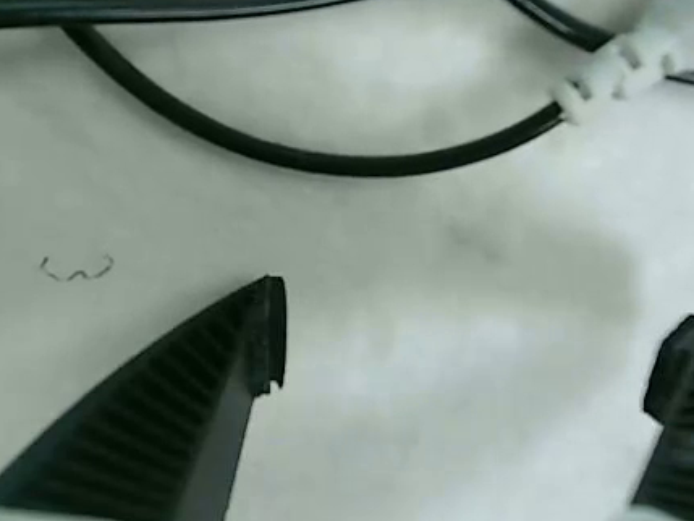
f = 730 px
- camera range to the faint squiggle at 78,269: 12.1 centimeters
- camera-nearest of the point at 439,220 and the point at 565,86: the point at 565,86
- the point at 245,54 depth from viewpoint: 11.0 centimeters
- the point at 25,36 range from camera: 10.9 centimeters
- farther target (the point at 657,248, the point at 15,20): the point at 657,248
- straight-line distance the point at 565,86 to the faint squiggle at 78,269: 8.2 centimeters
- depth at the point at 126,306: 12.3 centimeters
